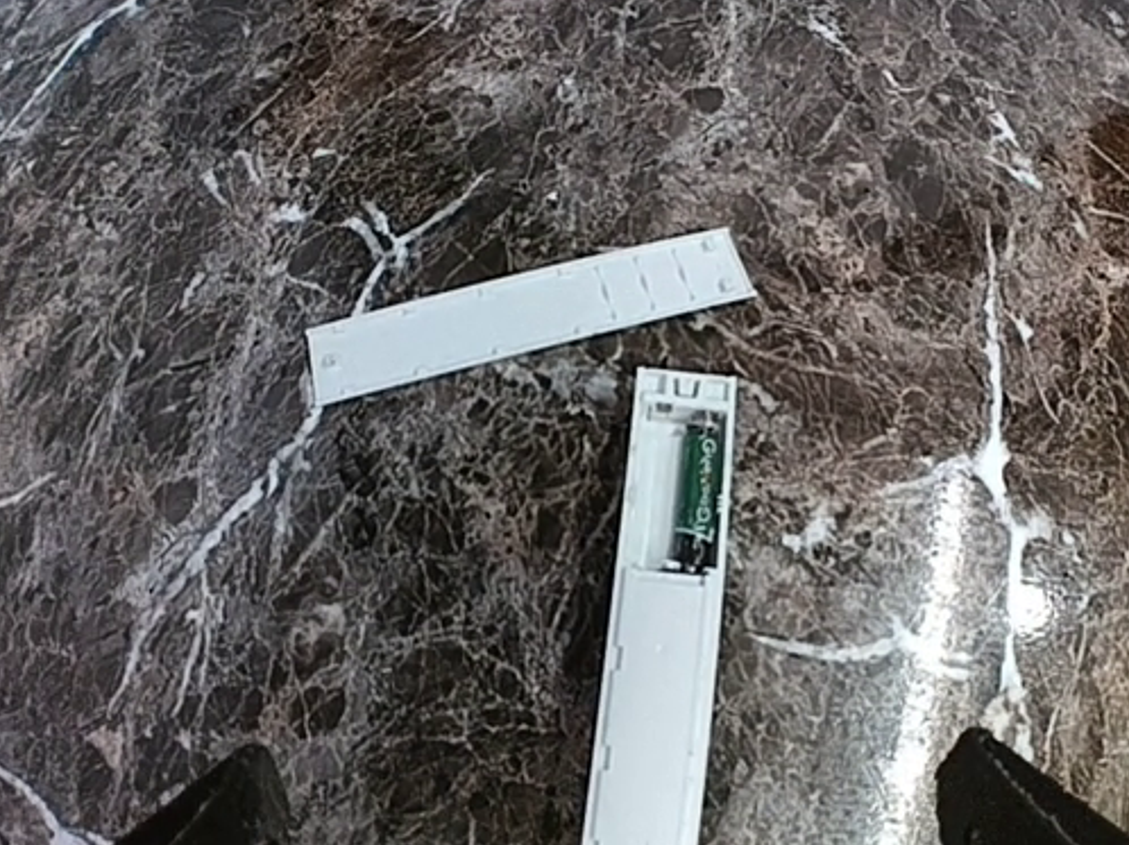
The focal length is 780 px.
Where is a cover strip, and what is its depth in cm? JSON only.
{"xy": [533, 316], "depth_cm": 25.3}
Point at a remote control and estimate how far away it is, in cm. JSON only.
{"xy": [663, 696], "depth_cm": 18.6}
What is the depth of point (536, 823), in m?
0.192
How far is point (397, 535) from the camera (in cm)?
22.6
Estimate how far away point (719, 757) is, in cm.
20.0
